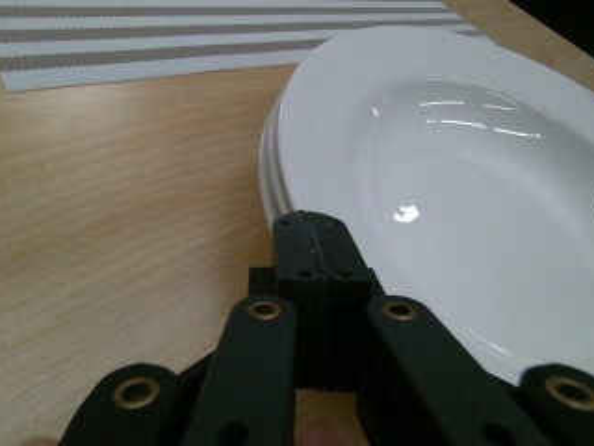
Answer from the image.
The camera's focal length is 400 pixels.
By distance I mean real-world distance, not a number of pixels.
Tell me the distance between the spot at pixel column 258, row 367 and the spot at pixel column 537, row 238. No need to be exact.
18 centimeters
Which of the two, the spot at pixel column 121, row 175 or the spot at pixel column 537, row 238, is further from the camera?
the spot at pixel column 537, row 238
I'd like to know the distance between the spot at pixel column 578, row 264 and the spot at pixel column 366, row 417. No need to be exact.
17 centimeters
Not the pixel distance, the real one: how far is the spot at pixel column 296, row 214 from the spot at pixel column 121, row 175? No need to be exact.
9 centimeters
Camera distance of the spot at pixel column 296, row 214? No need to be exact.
11 centimeters
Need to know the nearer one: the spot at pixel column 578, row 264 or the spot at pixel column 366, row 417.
the spot at pixel column 366, row 417
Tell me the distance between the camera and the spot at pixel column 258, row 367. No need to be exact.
6 centimeters
